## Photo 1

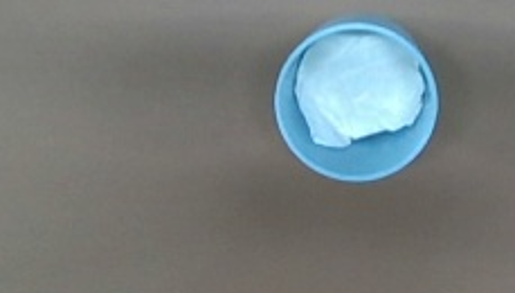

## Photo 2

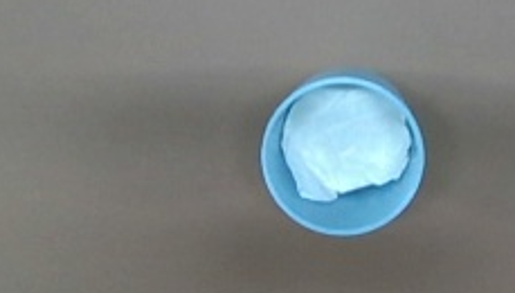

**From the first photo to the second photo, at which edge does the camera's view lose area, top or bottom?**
bottom

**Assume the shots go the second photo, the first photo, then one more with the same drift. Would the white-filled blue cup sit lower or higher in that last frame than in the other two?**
higher

